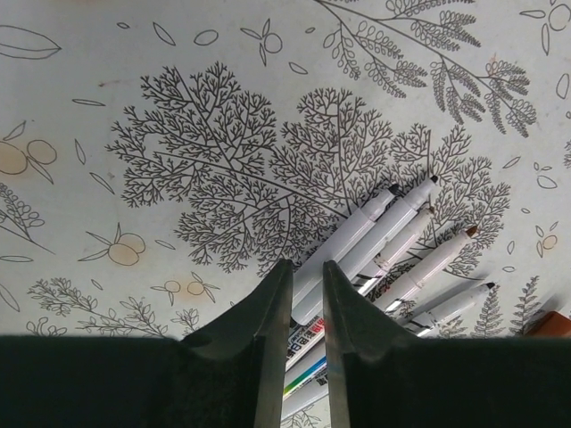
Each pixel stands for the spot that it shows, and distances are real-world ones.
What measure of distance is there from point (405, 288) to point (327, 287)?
0.06 m

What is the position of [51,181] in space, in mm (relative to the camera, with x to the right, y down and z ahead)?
(-78, -11, 133)

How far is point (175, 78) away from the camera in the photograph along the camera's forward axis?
4.79 inches

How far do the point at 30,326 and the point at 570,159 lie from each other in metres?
0.23

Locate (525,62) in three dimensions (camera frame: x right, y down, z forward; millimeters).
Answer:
(84, -53, 128)

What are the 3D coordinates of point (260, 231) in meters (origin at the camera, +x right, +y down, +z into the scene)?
(-0.009, 0.007, 0.149)

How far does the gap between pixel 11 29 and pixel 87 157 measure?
3.9 cm

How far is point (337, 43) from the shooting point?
0.12 m

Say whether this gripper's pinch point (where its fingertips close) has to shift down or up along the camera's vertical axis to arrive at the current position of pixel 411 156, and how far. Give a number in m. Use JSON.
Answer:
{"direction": "up", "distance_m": 0.042}

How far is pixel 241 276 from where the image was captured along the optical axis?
15.7 cm

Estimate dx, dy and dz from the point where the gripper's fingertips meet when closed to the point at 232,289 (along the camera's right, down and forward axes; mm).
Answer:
(-30, 10, 11)

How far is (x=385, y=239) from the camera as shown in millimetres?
147

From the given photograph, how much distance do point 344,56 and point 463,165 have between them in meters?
0.06

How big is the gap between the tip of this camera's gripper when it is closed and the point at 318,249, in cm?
1.0

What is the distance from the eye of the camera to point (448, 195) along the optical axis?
14.9 cm

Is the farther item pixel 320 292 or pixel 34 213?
pixel 320 292

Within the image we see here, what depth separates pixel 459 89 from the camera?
0.13 metres

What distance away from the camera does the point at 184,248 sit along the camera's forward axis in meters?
0.15

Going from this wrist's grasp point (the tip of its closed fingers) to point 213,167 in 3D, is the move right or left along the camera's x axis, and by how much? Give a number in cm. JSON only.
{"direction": "left", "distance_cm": 3.3}

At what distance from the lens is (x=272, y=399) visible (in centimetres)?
7.9

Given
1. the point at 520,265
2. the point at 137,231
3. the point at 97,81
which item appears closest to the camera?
the point at 97,81

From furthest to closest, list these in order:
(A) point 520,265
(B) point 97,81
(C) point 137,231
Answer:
(A) point 520,265
(C) point 137,231
(B) point 97,81

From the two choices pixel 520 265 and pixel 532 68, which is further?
pixel 520 265

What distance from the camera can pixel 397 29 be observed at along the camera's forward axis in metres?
0.12

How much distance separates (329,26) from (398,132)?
43mm

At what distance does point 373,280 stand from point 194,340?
0.10 meters

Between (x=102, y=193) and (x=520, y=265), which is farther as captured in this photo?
(x=520, y=265)
